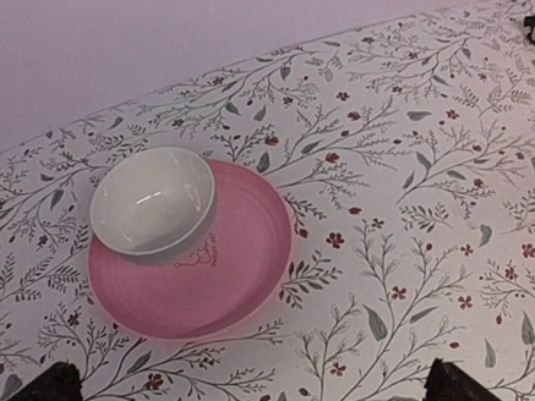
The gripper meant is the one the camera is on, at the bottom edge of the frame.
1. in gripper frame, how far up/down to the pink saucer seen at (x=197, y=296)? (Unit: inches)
down by 6.4
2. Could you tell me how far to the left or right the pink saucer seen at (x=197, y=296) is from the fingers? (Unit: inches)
left by 2.0
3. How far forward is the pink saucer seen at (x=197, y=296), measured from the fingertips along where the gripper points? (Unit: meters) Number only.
0.220
